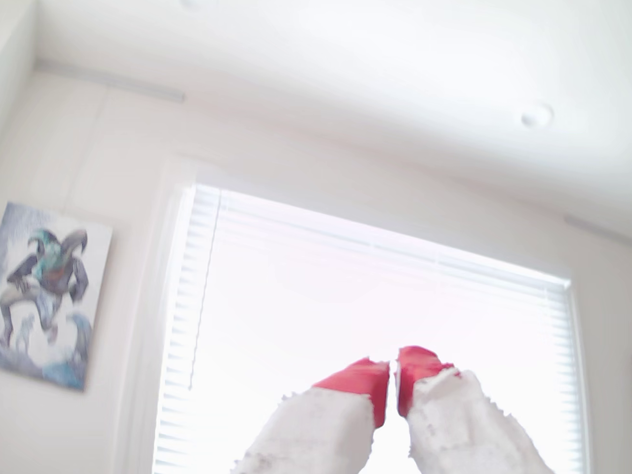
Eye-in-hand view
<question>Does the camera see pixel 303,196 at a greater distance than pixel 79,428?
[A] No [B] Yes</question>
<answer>B</answer>
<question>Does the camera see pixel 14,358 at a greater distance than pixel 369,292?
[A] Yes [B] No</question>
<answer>B</answer>
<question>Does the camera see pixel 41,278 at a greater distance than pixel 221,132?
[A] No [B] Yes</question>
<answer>A</answer>
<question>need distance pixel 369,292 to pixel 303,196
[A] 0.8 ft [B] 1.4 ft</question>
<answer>B</answer>
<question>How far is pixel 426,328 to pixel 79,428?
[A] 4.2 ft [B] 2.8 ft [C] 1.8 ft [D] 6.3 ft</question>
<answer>A</answer>
